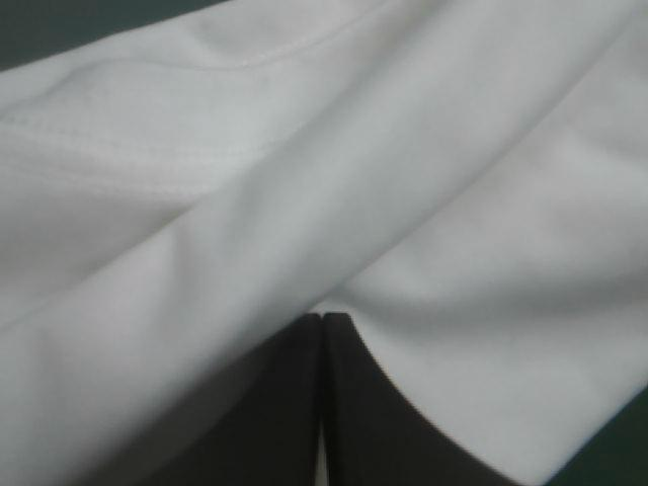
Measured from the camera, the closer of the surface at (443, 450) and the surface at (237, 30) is the surface at (443, 450).
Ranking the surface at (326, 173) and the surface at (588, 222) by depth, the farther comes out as the surface at (588, 222).
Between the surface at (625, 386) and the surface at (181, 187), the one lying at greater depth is the surface at (625, 386).
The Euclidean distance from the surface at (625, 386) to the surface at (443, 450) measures 11.1 cm.
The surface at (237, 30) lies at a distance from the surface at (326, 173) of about 4.5 cm.
